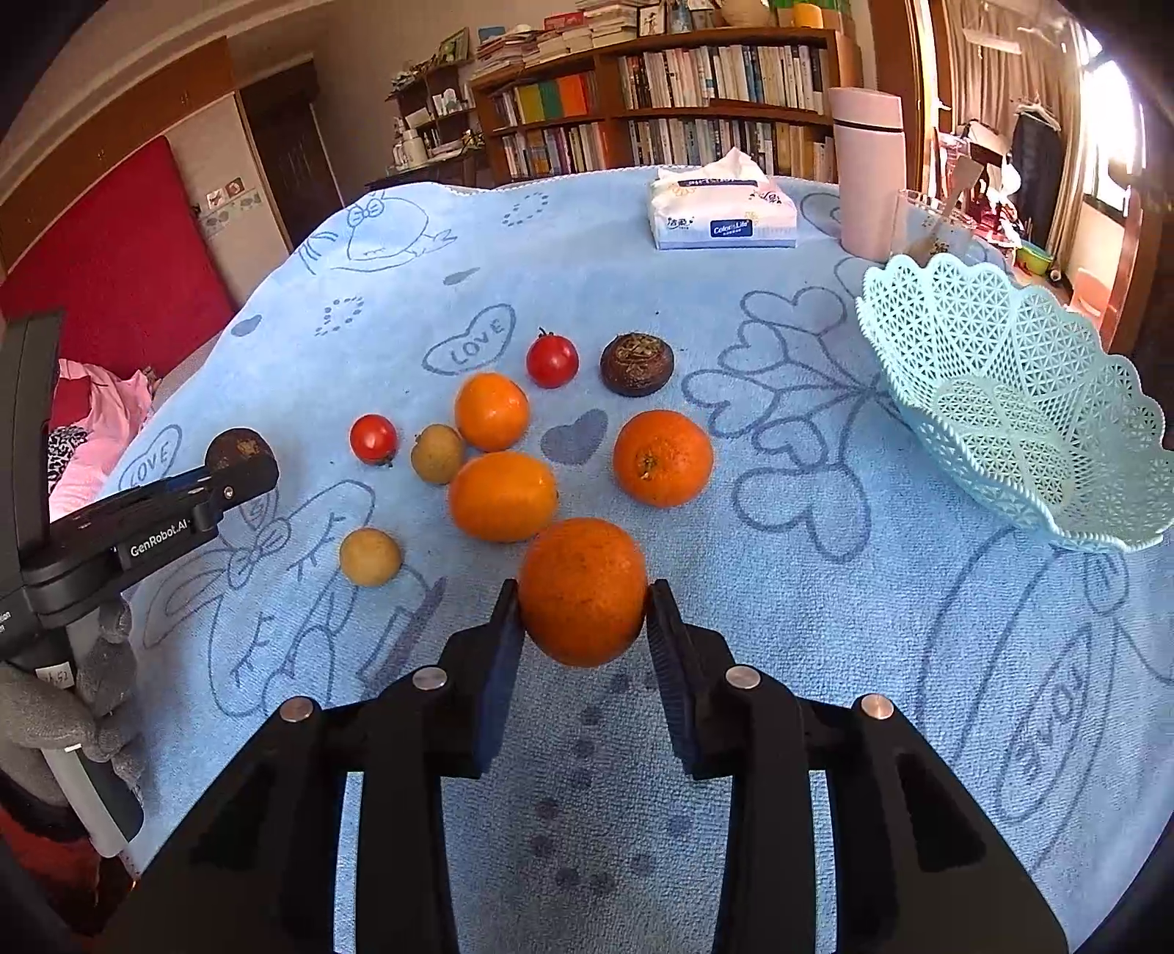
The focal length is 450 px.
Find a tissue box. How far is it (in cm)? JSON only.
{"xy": [723, 203], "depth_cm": 30.9}
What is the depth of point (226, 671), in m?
0.15
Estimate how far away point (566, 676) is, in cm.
14.5
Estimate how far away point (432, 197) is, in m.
0.48
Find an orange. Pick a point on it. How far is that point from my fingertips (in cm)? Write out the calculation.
Where the fingertips would meet: at (584, 605), depth ≈ 12.9 cm
Orange: at (585, 577), depth ≈ 10.7 cm
Forward = object depth − fingertip depth = 10.7 − 12.9 = -2.2 cm
Right of the fingertips ≈ 0.0 cm
Down from the fingertips ≈ -1.3 cm
Straight-line distance = √(forward² + right² + down²) = √((-2.2)² + 0.0² + (-1.3)²) = 2.6 cm
